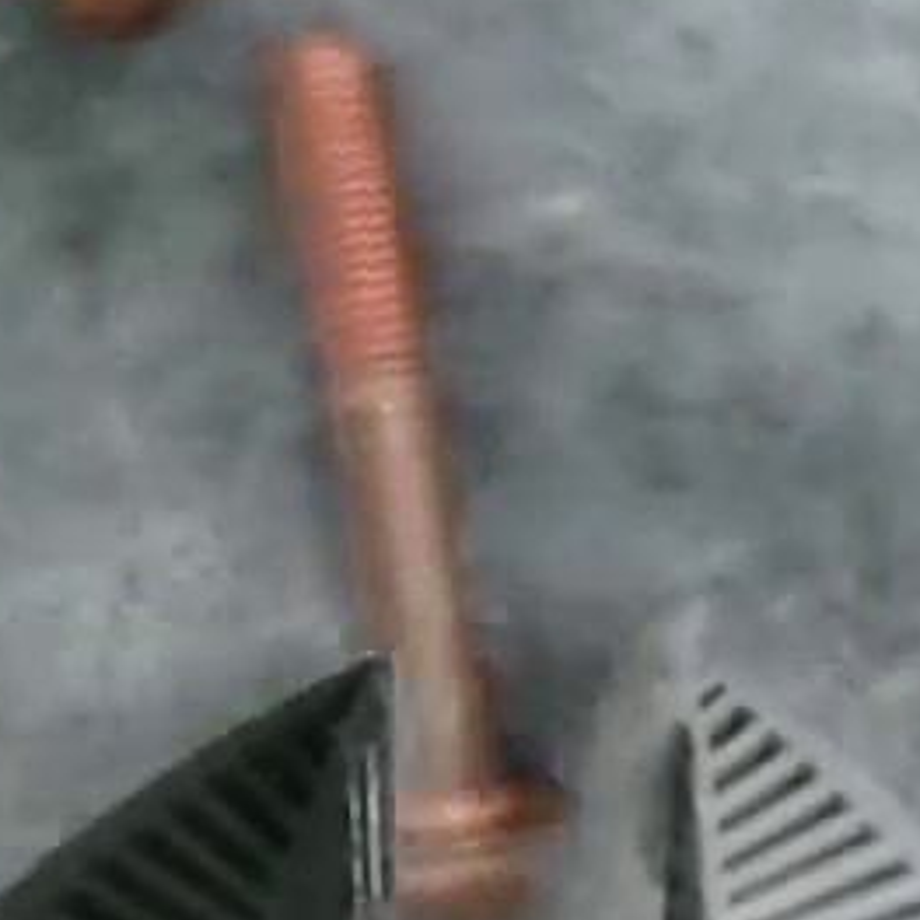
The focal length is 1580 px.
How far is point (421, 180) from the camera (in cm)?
13.5
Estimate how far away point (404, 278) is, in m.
0.134
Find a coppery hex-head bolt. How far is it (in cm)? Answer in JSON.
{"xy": [470, 820], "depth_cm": 13.4}
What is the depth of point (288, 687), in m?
0.148
